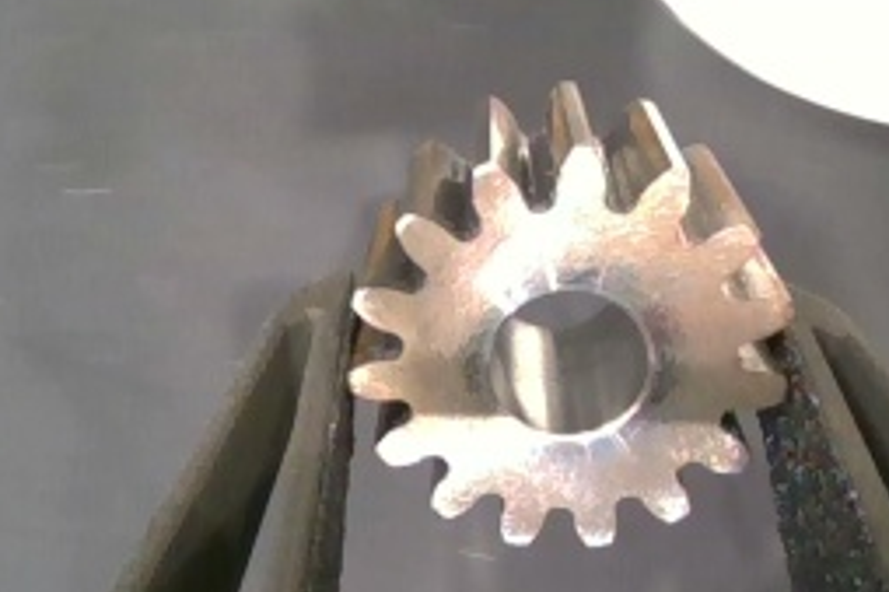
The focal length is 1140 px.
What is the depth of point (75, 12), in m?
0.203
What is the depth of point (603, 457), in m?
0.109
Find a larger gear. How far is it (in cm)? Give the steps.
Position in the image: (554, 397)
Edges: (498, 496), (666, 130)
Apparent size = sqrt((666 - 498)^2 + (496 - 130)^2) = 403 px
Real size: about 3.8 cm
Distance = focal length * real size / apparent size = 1140 * 3.8 / 403 = 10.7 cm
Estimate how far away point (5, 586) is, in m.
0.236
